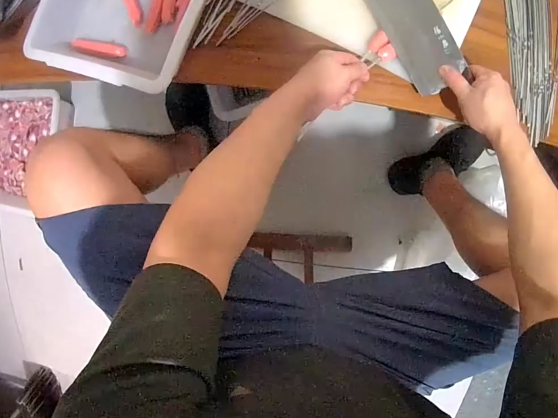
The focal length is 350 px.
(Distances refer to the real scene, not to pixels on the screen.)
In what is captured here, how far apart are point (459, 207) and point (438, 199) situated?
0.06 m

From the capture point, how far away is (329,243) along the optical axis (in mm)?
823

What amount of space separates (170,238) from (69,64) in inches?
13.00

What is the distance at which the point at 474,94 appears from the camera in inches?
14.65

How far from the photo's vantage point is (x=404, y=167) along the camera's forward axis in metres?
0.77

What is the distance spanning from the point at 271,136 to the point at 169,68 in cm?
16.1

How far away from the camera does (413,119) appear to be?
29.72 inches

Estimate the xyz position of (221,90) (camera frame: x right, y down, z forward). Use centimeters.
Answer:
(-11.6, -22.9, 64.7)

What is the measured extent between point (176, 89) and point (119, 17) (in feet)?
0.99

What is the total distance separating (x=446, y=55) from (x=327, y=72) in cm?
17.2

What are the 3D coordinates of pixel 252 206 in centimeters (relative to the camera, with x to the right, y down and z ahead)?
(-2.8, -0.3, 36.9)

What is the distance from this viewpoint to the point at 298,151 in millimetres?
799

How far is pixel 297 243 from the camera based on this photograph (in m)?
0.82

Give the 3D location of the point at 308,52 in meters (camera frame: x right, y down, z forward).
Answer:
(0.038, -0.225, 0.466)

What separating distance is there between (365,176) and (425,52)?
0.41m

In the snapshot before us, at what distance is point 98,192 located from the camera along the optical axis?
1.134 ft

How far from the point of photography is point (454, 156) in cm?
67.2

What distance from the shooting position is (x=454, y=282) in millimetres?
458
